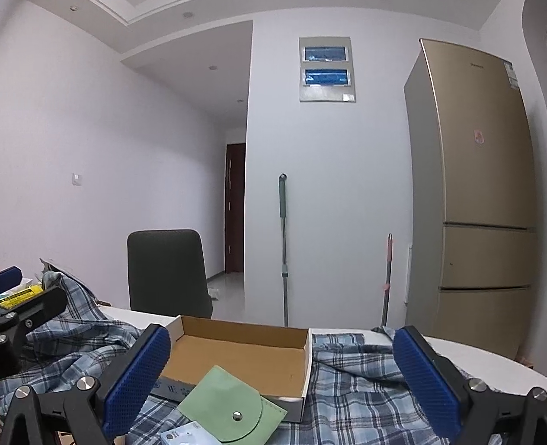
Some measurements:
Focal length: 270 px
<question>Where along the depth axis is the green snap pouch at (233,413), counting from the camera?
Options: 21.1 centimeters | 10.8 centimeters</question>
<answer>21.1 centimeters</answer>
<question>How far is the blue plaid shirt at (372,420) away from the green snap pouch at (233,413)?
Options: 15.7 centimeters | 54.5 centimeters | 29.3 centimeters</question>
<answer>15.7 centimeters</answer>
<question>Which one is less deep in the scene, the surface at (363,104) or the blue plaid shirt at (372,420)?
Options: the blue plaid shirt at (372,420) | the surface at (363,104)</question>
<answer>the blue plaid shirt at (372,420)</answer>
<question>What's the length of the vector from the surface at (480,224) to the surface at (208,437)?
Options: 107.3 centimeters | 53.1 centimeters | 13.0 centimeters | 26.3 centimeters</question>
<answer>107.3 centimeters</answer>
<question>Say whether the surface at (233,369) sits closer to the lens than the surface at (480,224) does.
Options: Yes | No</question>
<answer>Yes</answer>
<question>Let me know whether the surface at (321,136) is farther from the camera than 200 centimeters.
Options: No | Yes</question>
<answer>No</answer>
